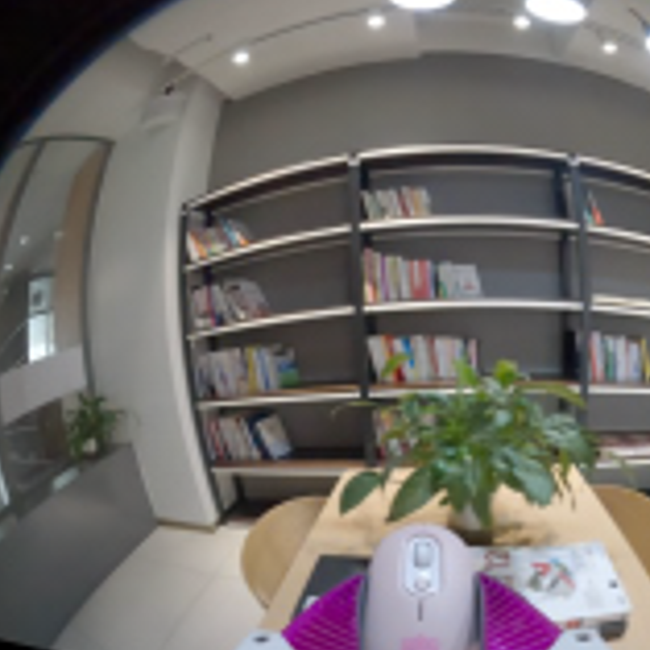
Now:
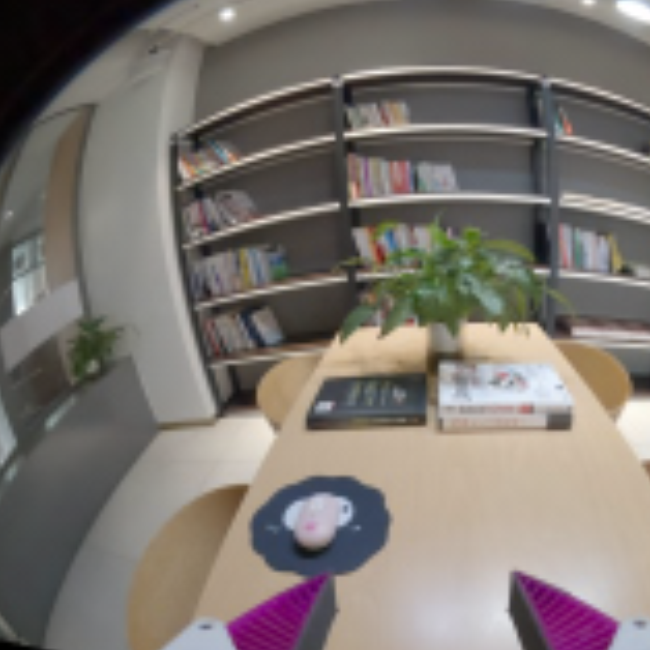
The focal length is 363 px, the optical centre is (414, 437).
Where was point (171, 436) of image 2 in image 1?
[169, 535]
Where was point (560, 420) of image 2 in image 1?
[613, 627]
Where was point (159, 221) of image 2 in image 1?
[164, 303]
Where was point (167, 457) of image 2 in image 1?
[163, 557]
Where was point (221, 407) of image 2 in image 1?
[222, 515]
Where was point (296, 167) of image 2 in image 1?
[310, 260]
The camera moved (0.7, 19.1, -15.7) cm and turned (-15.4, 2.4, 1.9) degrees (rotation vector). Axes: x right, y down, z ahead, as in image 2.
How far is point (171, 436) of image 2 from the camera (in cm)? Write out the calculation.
In image 1: (169, 535)
Lens distortion: too large to triangulate
Estimated depth ≈ 223.7 cm
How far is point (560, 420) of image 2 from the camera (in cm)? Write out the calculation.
In image 1: (613, 627)
Lens distortion: too large to triangulate
Estimated depth ≈ 66.6 cm
